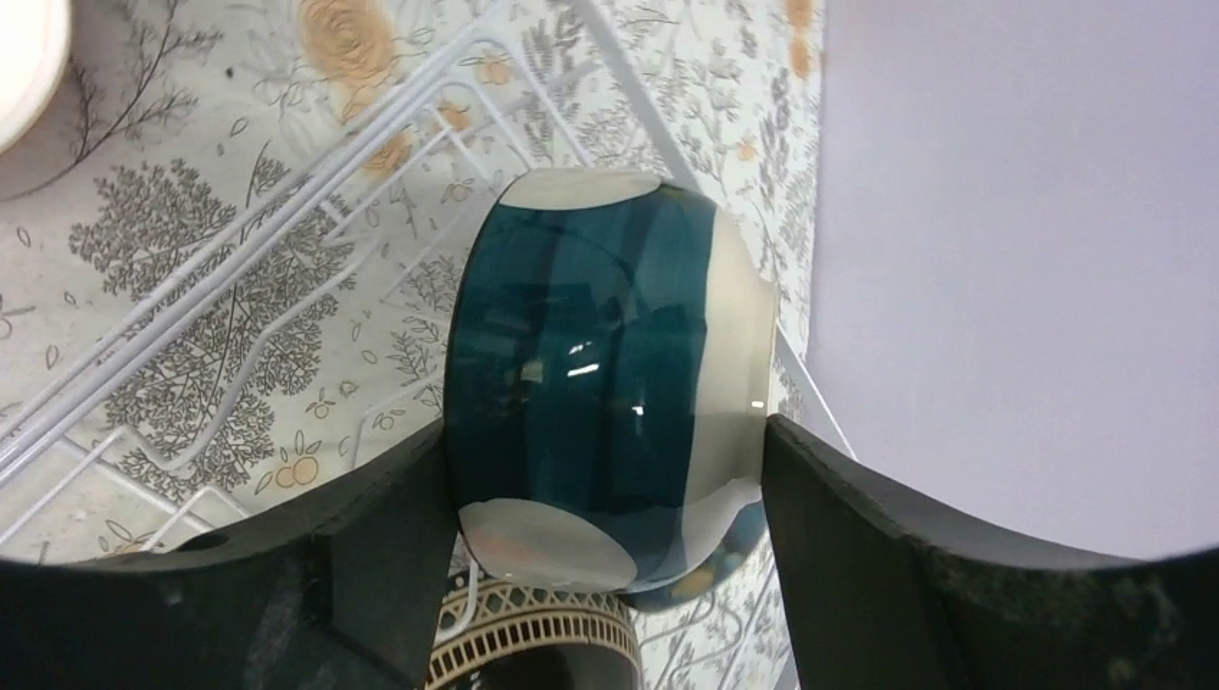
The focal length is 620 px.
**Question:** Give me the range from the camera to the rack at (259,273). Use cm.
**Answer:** Somewhere near 23.7 cm.

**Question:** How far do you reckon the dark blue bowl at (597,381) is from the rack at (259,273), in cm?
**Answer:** Somewhere around 18.2 cm.

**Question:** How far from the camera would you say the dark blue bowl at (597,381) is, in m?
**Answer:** It's roughly 0.119 m from the lens.

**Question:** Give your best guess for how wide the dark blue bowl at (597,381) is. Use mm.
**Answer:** Looks like 67 mm.

